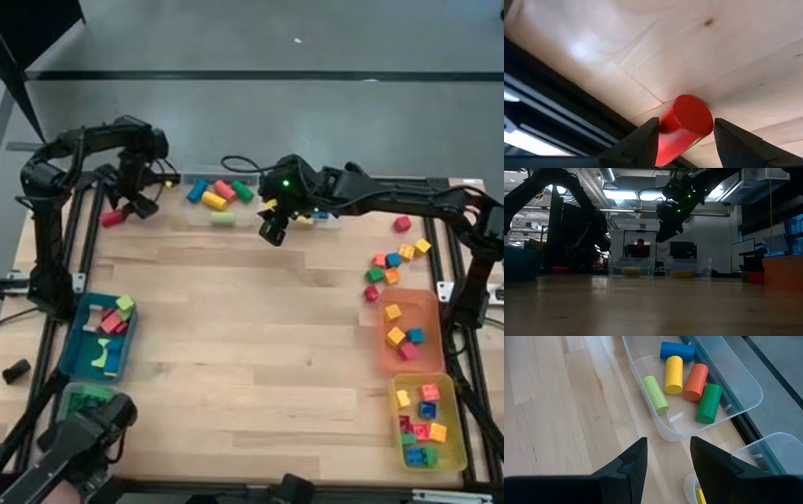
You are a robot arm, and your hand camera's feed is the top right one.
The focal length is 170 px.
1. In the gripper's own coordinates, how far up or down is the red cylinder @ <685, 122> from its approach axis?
Up 0.7cm.
